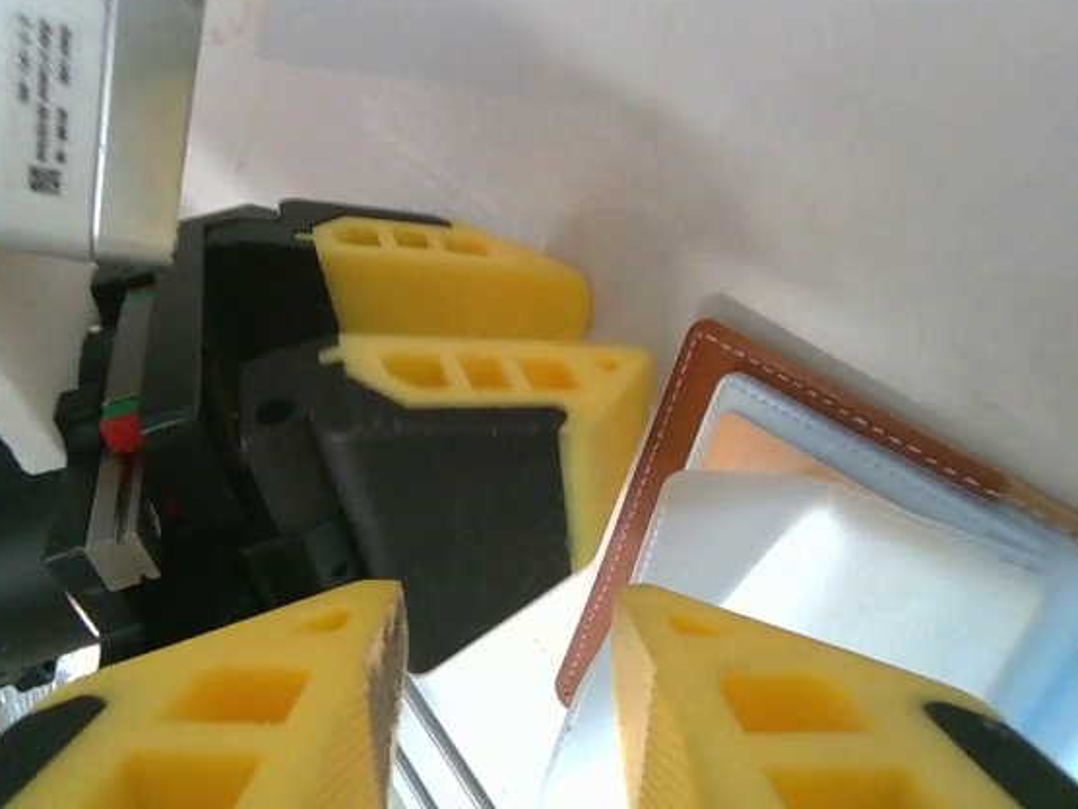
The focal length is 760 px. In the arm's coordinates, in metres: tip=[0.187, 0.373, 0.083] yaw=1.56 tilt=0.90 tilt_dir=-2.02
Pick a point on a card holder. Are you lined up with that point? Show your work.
Card holder: at (813, 518)
Going straight down, the gripper lands at: (787, 501)
Offset right in the picture ≈ 0.004 m
Offset up in the picture ≈ -0.003 m
Picture right, in the arm's axes = (cos(yaw), sin(yaw)) = (cos(1.56), sin(1.56)) = (0.011, 1.000)
Picture up, in the arm's axes = (-sin(yaw), cos(yaw)) = (-1.000, 0.011)
Move = offset right × picture right + offset up × picture up = 0.004 × (0.011, 1.000) + (-0.003) × (-1.000, 0.011) = (0.003, 0.004) m
Target = tip + move = (0.187, 0.373) + (0.003, 0.004) = (0.190, 0.377) m
Distance to move = √(0.003² + 0.004²) = 0.005 m
Lined up (within 0.02 m)? 0.005 < 0.02, so yes
